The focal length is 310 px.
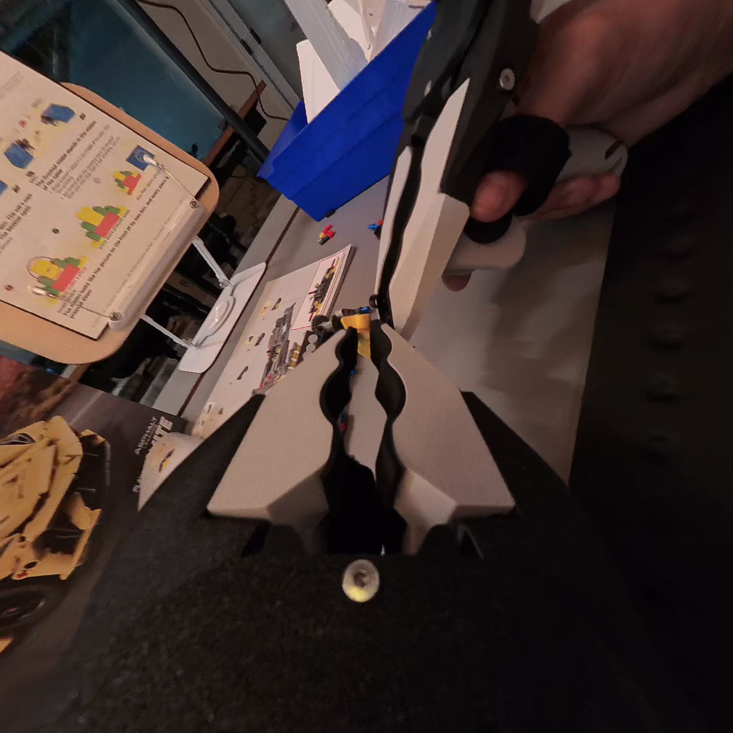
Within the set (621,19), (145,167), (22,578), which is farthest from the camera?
(145,167)

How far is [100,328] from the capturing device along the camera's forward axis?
0.389 meters

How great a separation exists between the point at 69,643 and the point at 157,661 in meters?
0.465

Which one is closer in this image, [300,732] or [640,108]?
[300,732]

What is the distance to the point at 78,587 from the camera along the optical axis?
329 mm

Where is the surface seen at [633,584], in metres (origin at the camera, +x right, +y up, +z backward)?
(0.082, -0.066, -0.094)

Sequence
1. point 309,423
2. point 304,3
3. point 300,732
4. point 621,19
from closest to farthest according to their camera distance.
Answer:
1. point 300,732
2. point 309,423
3. point 621,19
4. point 304,3

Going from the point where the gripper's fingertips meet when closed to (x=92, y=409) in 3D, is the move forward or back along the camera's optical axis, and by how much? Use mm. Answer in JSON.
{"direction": "forward", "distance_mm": 209}

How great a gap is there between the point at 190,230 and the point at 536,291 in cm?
46.1

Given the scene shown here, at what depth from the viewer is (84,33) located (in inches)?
122.65

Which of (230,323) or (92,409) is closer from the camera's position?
(92,409)

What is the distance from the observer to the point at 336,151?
380 mm

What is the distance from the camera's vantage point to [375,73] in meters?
0.303

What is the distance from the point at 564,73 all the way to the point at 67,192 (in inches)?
21.58

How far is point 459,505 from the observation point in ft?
0.211

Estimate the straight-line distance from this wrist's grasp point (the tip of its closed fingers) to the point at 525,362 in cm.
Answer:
9.0

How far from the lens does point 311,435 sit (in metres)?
0.082

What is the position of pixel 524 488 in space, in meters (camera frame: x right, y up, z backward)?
(0.035, -0.027, -0.068)

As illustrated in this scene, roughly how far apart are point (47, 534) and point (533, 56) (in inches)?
20.98

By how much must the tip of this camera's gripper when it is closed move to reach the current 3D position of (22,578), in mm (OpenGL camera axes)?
(-338, -223, -149)

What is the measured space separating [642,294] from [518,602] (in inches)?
5.57

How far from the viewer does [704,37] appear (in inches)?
4.75

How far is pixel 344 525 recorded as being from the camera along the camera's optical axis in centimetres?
18.0

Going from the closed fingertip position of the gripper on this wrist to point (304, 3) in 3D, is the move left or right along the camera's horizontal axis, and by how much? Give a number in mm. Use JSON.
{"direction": "left", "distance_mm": 53}

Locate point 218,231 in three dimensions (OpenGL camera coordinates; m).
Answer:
(-0.737, 0.673, -1.528)

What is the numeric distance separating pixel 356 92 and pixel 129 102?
15.796 feet

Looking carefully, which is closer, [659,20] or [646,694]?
[646,694]
